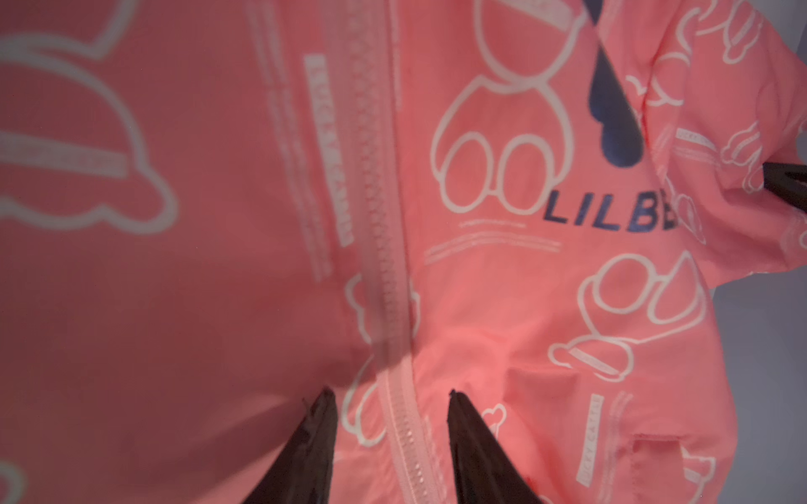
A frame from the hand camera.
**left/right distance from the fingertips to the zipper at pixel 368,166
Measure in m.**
Left 0.009m

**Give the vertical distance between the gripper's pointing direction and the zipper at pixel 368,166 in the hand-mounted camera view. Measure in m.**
Up 0.072m

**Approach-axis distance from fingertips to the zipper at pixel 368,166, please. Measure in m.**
0.018m

